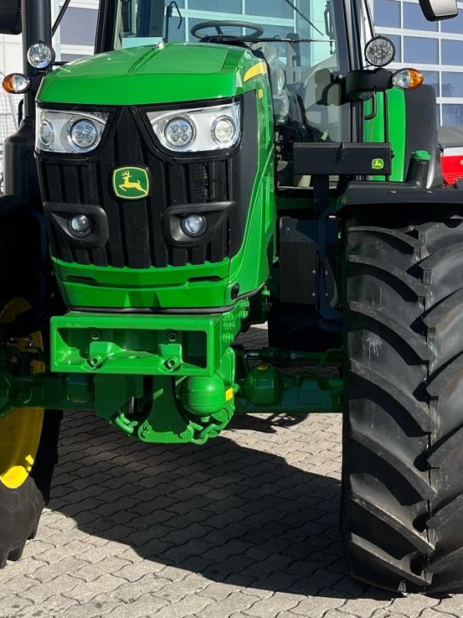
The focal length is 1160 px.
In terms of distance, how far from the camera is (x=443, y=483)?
3487mm

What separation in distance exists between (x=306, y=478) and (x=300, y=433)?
0.69 metres

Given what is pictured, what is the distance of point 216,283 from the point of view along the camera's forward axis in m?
3.55

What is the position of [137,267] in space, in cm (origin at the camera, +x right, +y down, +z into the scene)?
(-28, -12, 351)

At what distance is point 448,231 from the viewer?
383 centimetres

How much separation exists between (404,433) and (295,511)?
1153 mm

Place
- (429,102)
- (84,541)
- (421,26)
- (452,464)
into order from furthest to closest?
1. (421,26)
2. (429,102)
3. (84,541)
4. (452,464)

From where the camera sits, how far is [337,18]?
14.8 ft

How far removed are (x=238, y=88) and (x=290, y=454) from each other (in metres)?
2.24

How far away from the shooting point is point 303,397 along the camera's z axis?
391 cm

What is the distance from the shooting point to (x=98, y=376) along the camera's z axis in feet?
12.2

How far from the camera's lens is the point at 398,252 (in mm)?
3720

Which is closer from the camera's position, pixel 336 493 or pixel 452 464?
pixel 452 464

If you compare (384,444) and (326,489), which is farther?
(326,489)

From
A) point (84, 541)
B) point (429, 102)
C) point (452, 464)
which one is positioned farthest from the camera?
point (429, 102)

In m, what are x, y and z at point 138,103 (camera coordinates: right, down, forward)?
(-0.28, -0.61, 3.41)

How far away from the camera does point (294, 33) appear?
14.7 feet

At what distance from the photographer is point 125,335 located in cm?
360

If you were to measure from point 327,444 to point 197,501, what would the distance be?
0.97 meters

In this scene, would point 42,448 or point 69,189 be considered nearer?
point 69,189

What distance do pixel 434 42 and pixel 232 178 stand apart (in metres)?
15.2

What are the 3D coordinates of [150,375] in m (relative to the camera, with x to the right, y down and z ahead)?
(-0.25, 0.20, 3.62)

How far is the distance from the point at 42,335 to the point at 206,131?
1.14 meters
